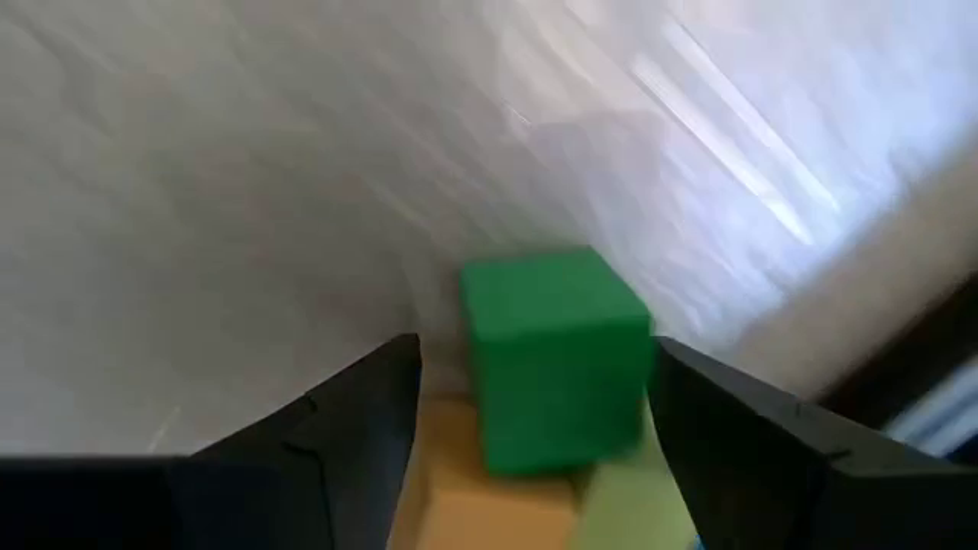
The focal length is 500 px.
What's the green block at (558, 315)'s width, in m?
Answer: 0.030 metres.
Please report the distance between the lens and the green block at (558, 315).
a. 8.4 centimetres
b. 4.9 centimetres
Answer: a. 8.4 centimetres
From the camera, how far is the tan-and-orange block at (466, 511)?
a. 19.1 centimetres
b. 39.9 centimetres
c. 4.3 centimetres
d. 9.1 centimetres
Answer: d. 9.1 centimetres
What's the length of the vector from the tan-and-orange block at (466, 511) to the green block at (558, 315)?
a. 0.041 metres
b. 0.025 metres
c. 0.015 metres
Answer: a. 0.041 metres
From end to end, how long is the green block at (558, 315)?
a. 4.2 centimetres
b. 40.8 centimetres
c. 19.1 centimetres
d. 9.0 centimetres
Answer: a. 4.2 centimetres
